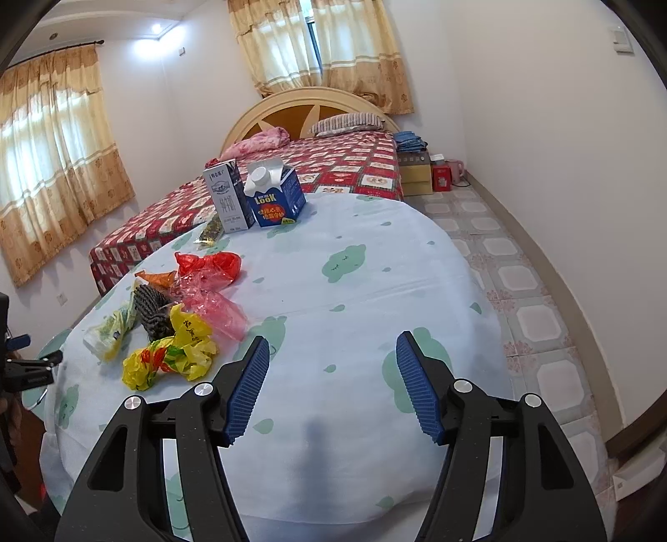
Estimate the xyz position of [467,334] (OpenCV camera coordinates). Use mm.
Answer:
(97, 43, 160)

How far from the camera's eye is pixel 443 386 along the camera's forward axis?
0.074 meters

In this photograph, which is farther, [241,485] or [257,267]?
[257,267]

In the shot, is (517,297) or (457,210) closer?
(517,297)

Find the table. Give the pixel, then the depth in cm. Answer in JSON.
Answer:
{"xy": [375, 292], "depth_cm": 22.2}

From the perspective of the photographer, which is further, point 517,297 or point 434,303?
point 517,297

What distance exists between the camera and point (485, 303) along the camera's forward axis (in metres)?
0.189

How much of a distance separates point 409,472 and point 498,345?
0.112m

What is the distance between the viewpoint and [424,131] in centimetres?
206.9

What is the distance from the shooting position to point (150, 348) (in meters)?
0.180

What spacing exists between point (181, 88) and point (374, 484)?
3602 mm

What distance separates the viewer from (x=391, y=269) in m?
0.243

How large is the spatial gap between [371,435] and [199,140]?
10.925 ft

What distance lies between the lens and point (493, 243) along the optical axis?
4.175 feet

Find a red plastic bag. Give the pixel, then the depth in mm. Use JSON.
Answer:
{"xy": [209, 267], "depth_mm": 286}

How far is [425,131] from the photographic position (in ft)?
6.791

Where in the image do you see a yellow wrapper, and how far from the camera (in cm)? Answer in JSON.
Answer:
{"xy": [167, 359], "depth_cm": 17.8}

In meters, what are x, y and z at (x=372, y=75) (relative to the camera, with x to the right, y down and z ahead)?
(0.390, -1.813, 1.821)

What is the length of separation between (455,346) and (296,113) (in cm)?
263.2

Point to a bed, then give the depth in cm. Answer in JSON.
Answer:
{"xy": [334, 167], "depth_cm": 75.4}

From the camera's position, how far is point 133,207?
200.8cm
